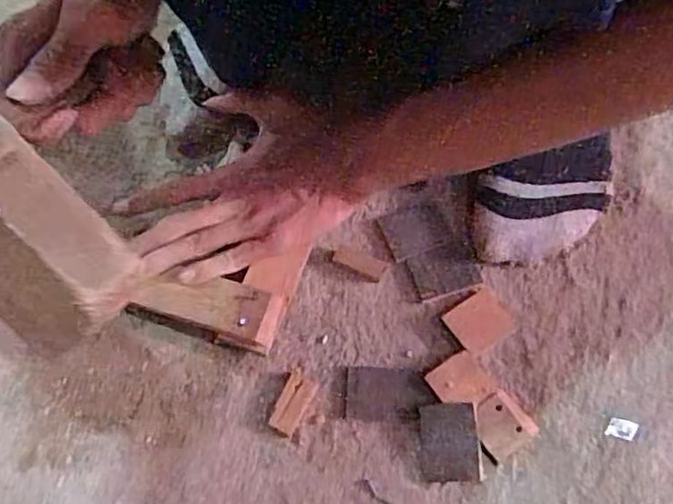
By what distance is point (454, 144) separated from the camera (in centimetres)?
41.0

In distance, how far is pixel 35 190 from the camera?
28.8 centimetres

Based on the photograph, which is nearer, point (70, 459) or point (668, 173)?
point (70, 459)

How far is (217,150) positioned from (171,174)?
41 mm

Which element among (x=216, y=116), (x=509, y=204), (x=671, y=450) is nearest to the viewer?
(x=671, y=450)

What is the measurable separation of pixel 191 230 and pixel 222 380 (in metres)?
0.105

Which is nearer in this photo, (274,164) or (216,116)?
(274,164)

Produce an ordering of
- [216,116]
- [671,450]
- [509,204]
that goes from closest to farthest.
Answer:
[671,450] < [509,204] < [216,116]

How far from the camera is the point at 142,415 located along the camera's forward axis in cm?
42.4

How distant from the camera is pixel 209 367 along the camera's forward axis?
438 mm

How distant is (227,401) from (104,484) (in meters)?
0.089

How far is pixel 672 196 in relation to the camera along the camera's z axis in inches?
18.79

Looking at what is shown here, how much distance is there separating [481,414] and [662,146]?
263 millimetres

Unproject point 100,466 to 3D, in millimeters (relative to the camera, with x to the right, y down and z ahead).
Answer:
(-150, 136, 408)

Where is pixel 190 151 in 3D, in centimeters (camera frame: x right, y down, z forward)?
(-11.8, -8.1, 51.8)

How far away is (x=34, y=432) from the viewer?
1.371ft

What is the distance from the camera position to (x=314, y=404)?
426mm

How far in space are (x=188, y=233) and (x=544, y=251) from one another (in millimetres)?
254

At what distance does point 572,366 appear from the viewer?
0.427 meters

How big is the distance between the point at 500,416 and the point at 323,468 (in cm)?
11.9

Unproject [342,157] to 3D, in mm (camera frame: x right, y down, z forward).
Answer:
(4, -66, 449)

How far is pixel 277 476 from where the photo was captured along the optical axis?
40.7 cm
